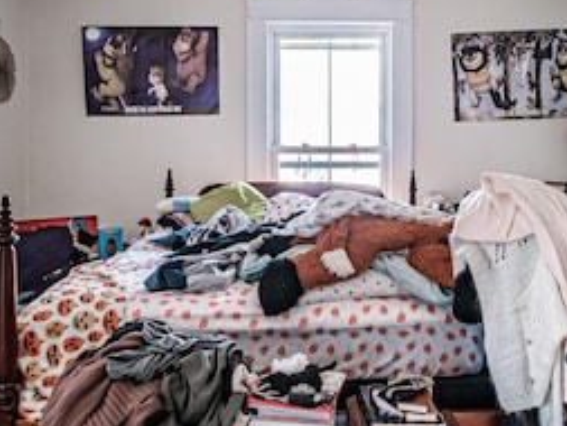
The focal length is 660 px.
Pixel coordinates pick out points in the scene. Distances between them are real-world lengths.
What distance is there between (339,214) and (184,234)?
1125 mm

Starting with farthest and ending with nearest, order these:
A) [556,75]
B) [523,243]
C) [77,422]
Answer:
1. [556,75]
2. [523,243]
3. [77,422]

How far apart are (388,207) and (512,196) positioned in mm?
434

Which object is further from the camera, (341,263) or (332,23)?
(332,23)

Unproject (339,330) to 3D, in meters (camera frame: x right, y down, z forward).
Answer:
(0.17, 0.34, 1.99)

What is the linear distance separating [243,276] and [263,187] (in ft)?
6.41

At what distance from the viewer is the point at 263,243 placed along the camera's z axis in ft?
7.61

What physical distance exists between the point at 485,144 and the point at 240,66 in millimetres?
1653

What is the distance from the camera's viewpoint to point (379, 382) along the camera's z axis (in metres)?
1.94

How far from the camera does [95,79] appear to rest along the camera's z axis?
14.0 ft

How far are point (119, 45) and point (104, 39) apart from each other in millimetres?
107

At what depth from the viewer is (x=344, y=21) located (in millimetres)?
4111

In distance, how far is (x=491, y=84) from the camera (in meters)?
4.11

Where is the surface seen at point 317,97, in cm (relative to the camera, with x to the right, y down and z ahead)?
(23, -76, 427)

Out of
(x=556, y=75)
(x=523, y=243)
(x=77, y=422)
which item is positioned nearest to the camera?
(x=77, y=422)

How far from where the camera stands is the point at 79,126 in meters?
4.33

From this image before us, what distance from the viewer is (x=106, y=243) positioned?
402 cm

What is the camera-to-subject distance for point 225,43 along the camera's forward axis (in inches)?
165

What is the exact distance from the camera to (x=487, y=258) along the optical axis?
6.13 ft

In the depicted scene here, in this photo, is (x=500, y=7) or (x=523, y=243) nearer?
(x=523, y=243)

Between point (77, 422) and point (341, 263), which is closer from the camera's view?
point (77, 422)

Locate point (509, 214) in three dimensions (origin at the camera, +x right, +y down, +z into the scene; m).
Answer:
(0.64, 0.00, 1.82)

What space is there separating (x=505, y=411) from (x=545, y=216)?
1.83ft
